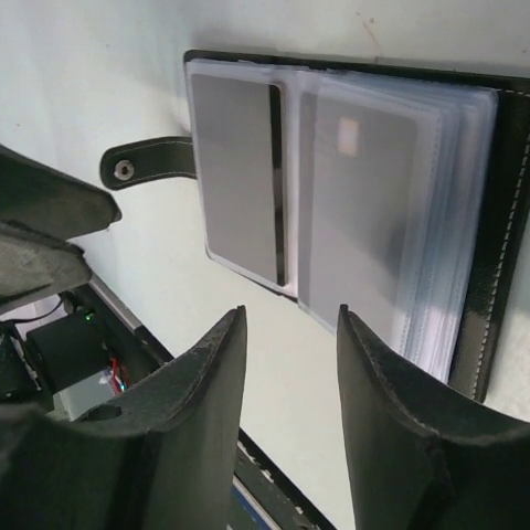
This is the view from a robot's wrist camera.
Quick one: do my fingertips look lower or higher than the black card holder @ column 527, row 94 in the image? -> lower
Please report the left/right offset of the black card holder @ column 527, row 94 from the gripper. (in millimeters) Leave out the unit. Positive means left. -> -59
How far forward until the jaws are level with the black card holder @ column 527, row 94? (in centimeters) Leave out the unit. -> 2.5
